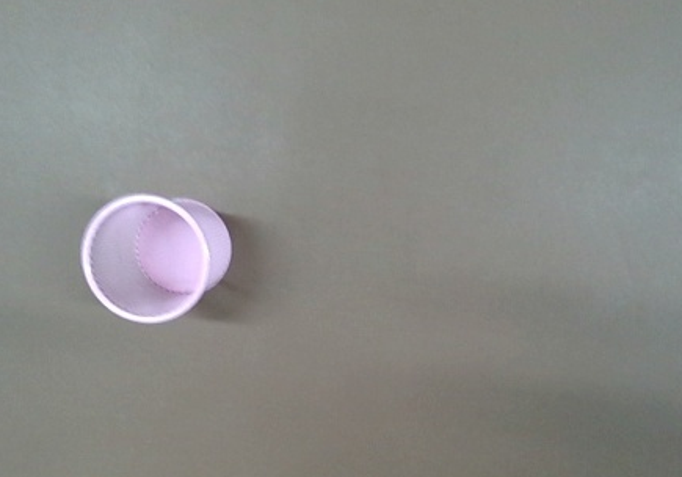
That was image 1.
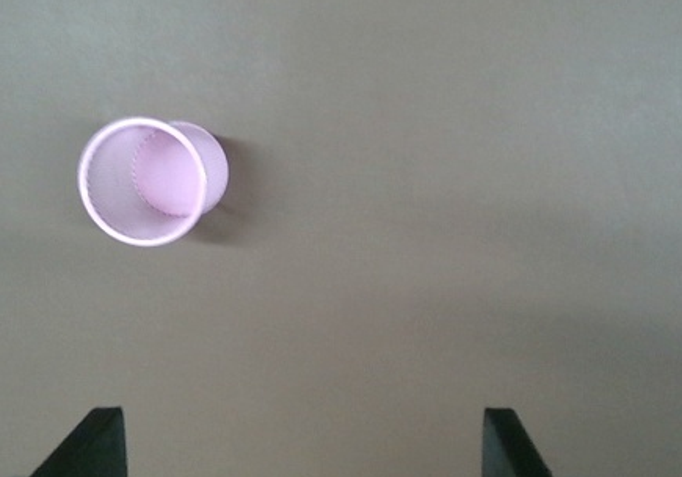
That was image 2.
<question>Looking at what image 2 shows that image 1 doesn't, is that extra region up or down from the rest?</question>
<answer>down</answer>
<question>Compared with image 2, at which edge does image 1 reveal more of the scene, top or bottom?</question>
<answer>top</answer>
